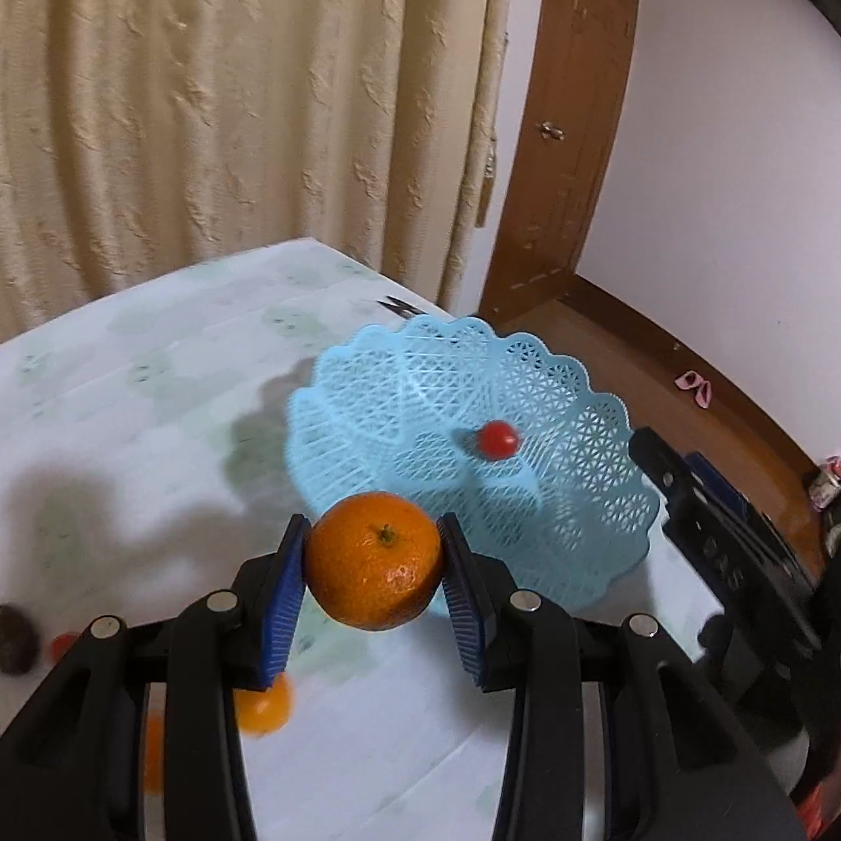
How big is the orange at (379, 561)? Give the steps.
True span ~ 3.5 cm
Edge pixels: (304, 561), (442, 561)
Span in pixels = 442 - 304 = 138 px
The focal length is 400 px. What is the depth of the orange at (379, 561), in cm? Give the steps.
Depth = focal length * true span / span in pixels = 400 * 3.5 / 138 = 10.1 cm
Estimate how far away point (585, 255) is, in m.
1.959
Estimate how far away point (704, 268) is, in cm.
143.3
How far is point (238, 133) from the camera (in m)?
0.535
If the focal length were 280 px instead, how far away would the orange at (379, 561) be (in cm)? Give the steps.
Depth = focal length * true span / span in pixels = 280 * 3.5 / 138 = 7.1 cm
